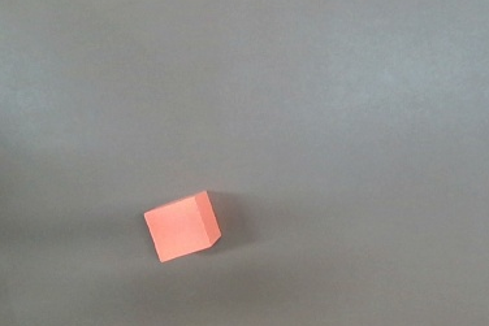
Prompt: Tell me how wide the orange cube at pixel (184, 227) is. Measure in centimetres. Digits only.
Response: 7.4

